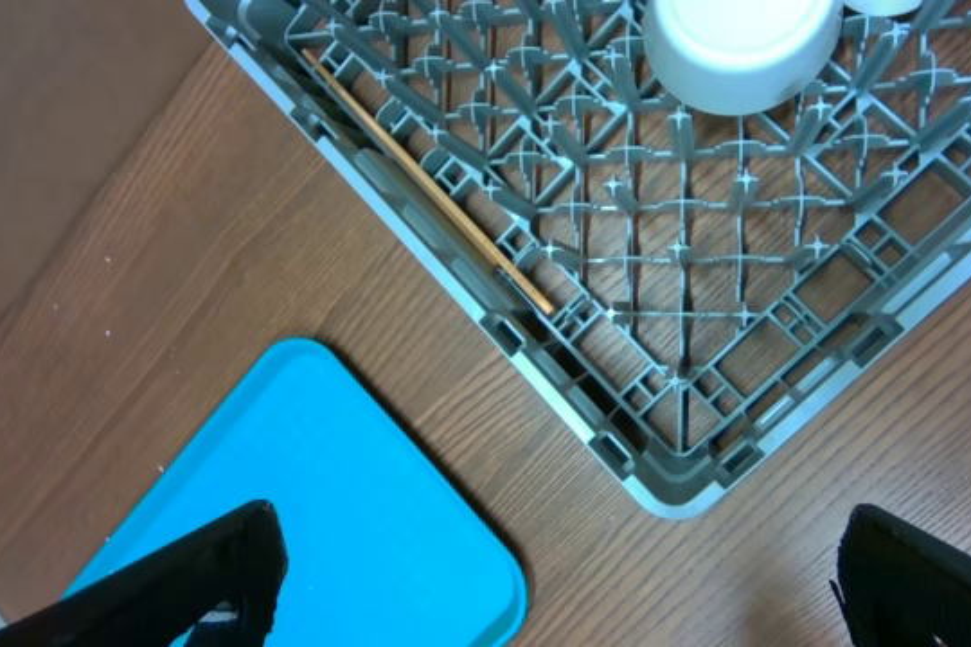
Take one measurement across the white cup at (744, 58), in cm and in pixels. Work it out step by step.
True size ~ 10.4 cm
Endpoints: (648, 58), (829, 58)
Apparent size = 829 - 648 = 181 px
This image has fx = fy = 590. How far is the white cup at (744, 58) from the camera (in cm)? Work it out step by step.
Distance = focal length * true size / apparent size = 590 * 10.4 / 181 = 33.9 cm
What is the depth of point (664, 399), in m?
0.405
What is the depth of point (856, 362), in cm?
29.7
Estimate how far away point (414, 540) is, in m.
0.470
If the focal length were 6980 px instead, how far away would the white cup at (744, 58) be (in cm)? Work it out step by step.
Distance = focal length * true size / apparent size = 6980 * 10.4 / 181 = 401.1 cm
